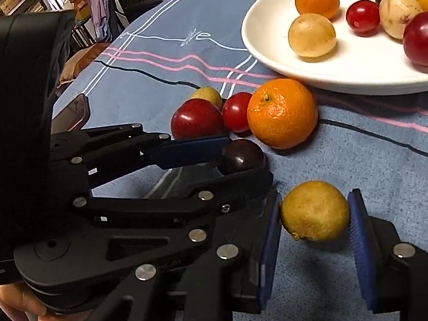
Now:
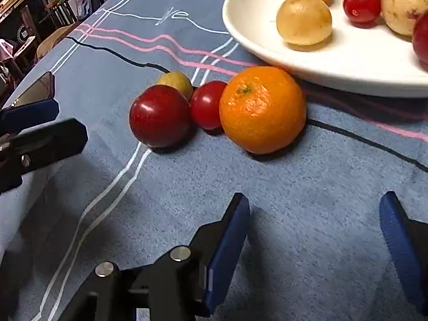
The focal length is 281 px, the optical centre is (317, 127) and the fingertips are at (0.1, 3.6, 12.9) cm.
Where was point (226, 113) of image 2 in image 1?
[253, 118]
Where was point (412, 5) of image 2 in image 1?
[405, 12]
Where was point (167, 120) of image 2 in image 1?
[205, 126]
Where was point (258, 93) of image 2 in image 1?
[277, 101]
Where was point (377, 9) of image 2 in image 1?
[376, 19]
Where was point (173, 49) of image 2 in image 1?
[201, 68]
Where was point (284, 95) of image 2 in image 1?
[298, 101]
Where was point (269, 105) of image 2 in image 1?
[287, 109]
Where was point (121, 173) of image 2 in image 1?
[163, 176]
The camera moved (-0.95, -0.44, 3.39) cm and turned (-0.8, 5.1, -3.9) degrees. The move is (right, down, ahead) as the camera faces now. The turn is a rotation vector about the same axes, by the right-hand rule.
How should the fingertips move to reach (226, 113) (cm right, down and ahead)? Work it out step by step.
In image 1: (253, 118)
Lens distortion: small
With the camera's turn undone = (253, 118) rotated by (0.8, -5.1, 3.9) degrees = (227, 108)
Parallax in y = 108 - 113 = -5 px, too small to triangulate
Depth ≈ 13.3 cm
Right of the camera ≈ -4.5 cm
Down from the camera ≈ -0.7 cm
Offset = (right, down, depth) - fingertips = (-4.5, -0.7, 13.3) - (0.1, 3.6, 12.9) = (-4.6, -4.3, 0.4) cm
Between the fingers? no
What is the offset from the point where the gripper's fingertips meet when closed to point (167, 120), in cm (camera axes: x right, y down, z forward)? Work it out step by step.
In image 1: (205, 126)
Lens distortion: too large to triangulate
Depth ≈ 14.3 cm
Right of the camera ≈ -8.5 cm
Down from the camera ≈ -0.4 cm
Offset = (right, down, depth) - fingertips = (-8.5, -0.4, 14.3) - (0.1, 3.6, 12.9) = (-8.6, -4.0, 1.4) cm
Between the fingers? no
